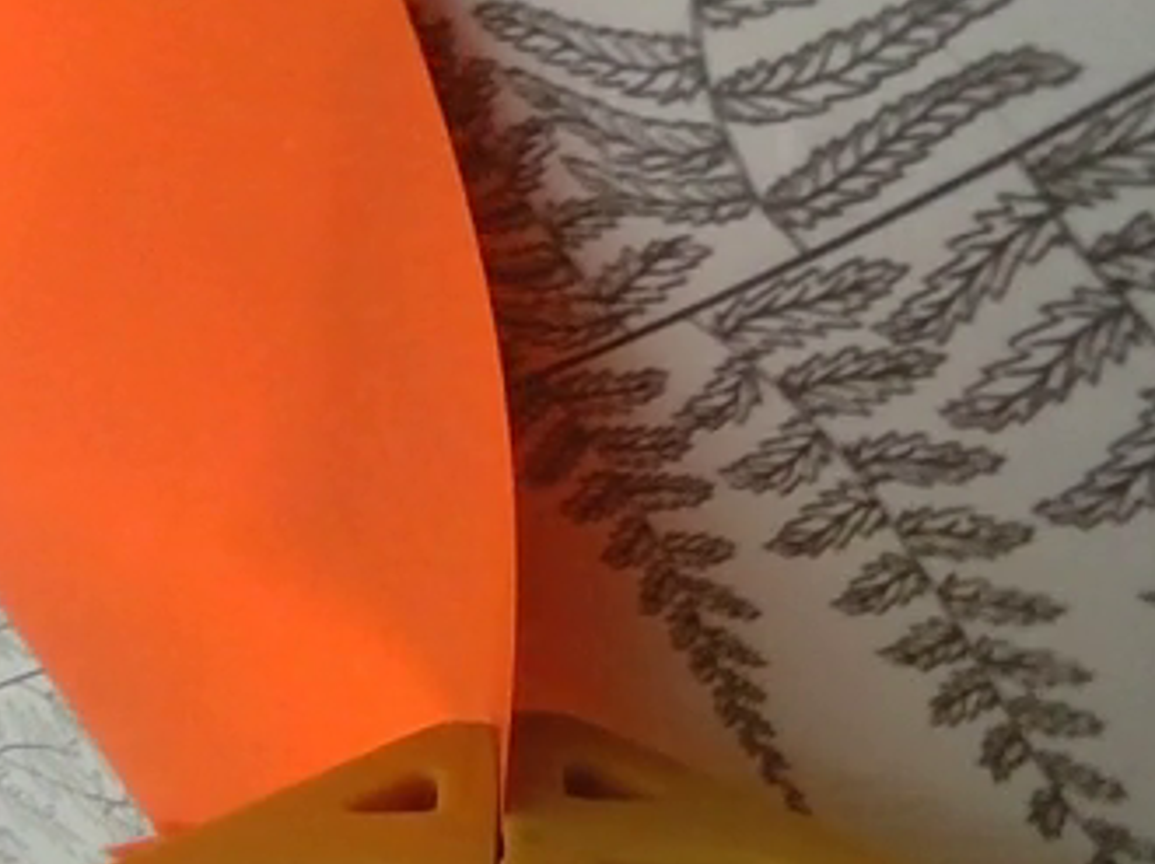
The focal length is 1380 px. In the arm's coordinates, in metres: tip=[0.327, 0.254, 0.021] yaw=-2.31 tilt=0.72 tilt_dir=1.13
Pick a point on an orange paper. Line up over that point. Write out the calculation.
Orange paper: at (12, 8)
Going straight down, the gripper lands at: (570, 716)
Error right in the image ≈ -0.046 m
Error up in the image ≈ 0.042 m
Image right, in the arm's axes = (cos(yaw), sin(yaw)) = (cos(-2.31), sin(-2.31)) = (-0.674, -0.739)
Image up, in the arm's axes = (-sin(yaw), cos(yaw)) = (0.739, -0.674)
Move = error right · image right + error up · image up = -0.046 · (-0.674, -0.739) + 0.042 · (0.739, -0.674) = (0.062, 0.006) m
Goal = tip + move = (0.327, 0.254) + (0.062, 0.006) = (0.389, 0.260) m
Distance to move = √(0.062² + 0.006²) = 0.062 m
Lined up already (within 0.02 m)? 0.062 ≥ 0.02, so no
